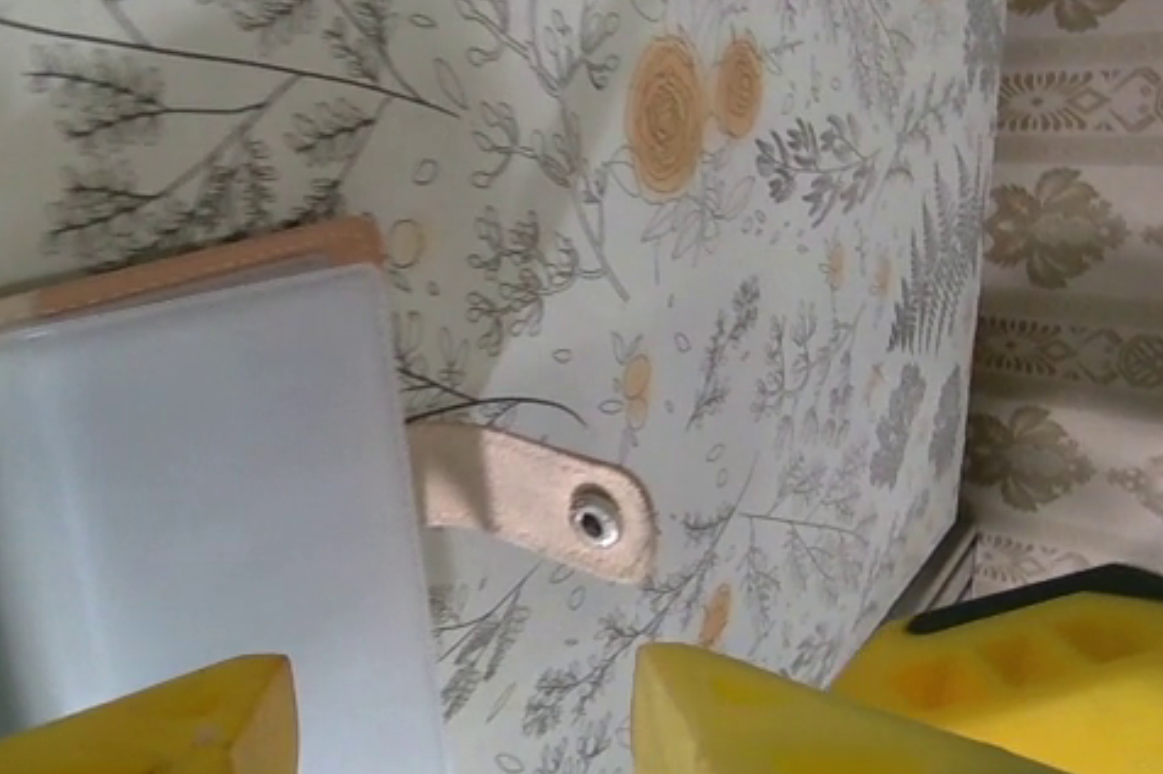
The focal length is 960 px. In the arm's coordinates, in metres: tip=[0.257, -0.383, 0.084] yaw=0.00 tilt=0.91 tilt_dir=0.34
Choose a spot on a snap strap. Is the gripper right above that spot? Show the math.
Snap strap: at (531, 494)
Going straight down, the gripper lands at: (147, 559)
Error right in the picture ≈ 0.068 m
Error up in the picture ≈ -0.006 m (measured parallel to the ground, though from here the point appears above the landing spot)
Picture right, in the arm's axes = (cos(yaw), sin(yaw)) = (cos(0.00), sin(0.00)) = (1.000, 0.000)
Picture up, in the arm's axes = (-sin(yaw), cos(yaw)) = (0.000, 1.000)
Move = error right × picture right + error up × picture up = 0.068 × (1.000, 0.000) + (-0.006) × (0.000, 1.000) = (0.068, -0.006) m
New position = tip + move = (0.257, -0.383) + (0.068, -0.006) = (0.325, -0.389) m
Length of the move = √(0.068² + (-0.006)²) = 0.068 m
Lined up (within 0.02 m)? 0.068 ≥ 0.02, so no
